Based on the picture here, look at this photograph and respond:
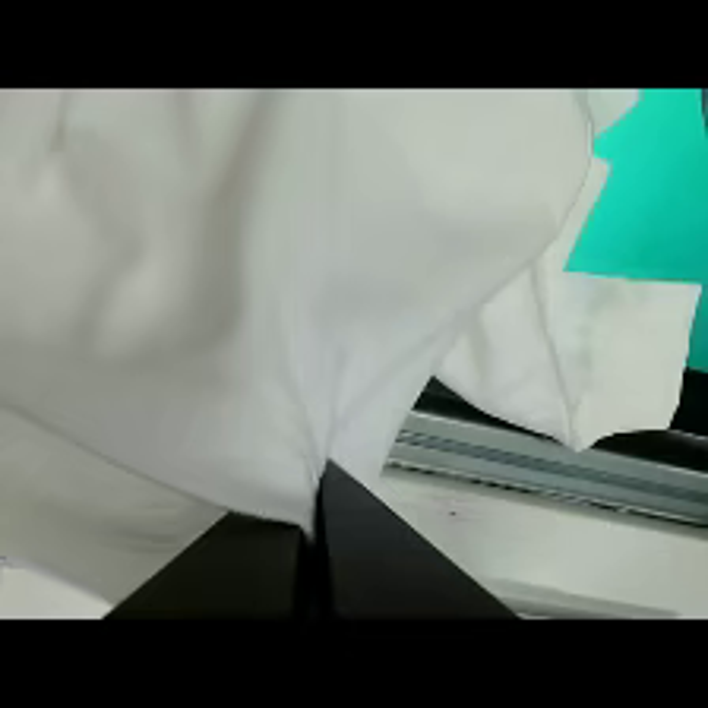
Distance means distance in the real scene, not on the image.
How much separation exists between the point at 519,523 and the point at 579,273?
16.4 cm

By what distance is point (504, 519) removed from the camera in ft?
1.522

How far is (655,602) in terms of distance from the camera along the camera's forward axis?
0.501 meters

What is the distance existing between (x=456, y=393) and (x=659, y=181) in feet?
0.508

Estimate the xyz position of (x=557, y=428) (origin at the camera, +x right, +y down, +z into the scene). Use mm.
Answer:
(150, 21, 432)

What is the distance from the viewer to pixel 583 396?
42.8 centimetres

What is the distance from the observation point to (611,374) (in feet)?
1.399

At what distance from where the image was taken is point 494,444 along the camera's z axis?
1.453ft

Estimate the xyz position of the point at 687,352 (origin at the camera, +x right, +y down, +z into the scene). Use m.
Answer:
(0.226, -0.024, 0.431)

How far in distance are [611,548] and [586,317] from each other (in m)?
0.169

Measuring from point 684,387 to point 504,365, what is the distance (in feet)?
0.419

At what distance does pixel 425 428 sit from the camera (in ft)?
1.420

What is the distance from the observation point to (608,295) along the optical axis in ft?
1.339

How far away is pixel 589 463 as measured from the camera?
0.457 metres

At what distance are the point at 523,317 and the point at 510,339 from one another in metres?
0.014

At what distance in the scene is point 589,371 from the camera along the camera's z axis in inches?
16.64

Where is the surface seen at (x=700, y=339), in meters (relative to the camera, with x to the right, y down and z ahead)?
(0.232, -0.031, 0.429)

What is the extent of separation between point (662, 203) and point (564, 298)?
70 millimetres
